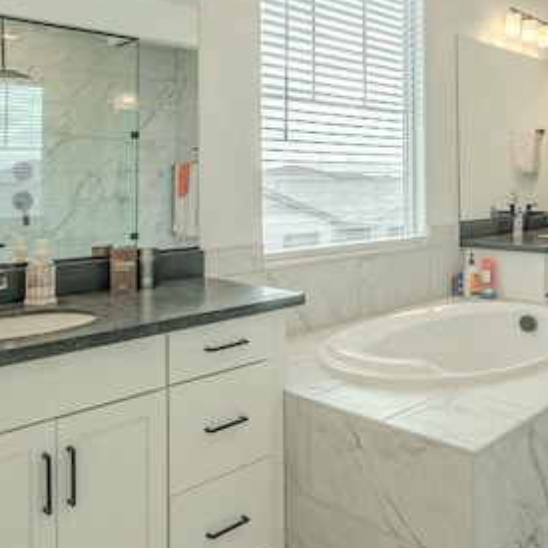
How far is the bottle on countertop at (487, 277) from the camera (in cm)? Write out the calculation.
Opposite edges: (487, 256), (487, 298)
Physical size ≈ 22.7 cm
Size in the image = 298 - 256 = 42 px
Focal length ≈ 650 px
Distance = focal length * physical size / size in the image = 650 * 22.7 / 42 = 351.3 cm
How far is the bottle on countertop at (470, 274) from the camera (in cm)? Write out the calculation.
Opposite edges: (472, 252), (472, 297)
Physical size ≈ 24.2 cm
Size in the image = 297 - 252 = 45 px
Distance = focal length * physical size / size in the image = 650 * 24.2 / 45 = 349.6 cm
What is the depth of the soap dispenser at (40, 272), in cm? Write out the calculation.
Opposite edges: (41, 239), (40, 306)
Physical size ≈ 19.7 cm
Size in the image = sqrt((41 - 40)^2 + (306 - 239)^2) = 67 px
Distance = focal length * physical size / size in the image = 650 * 19.7 / 67 = 191.1 cm
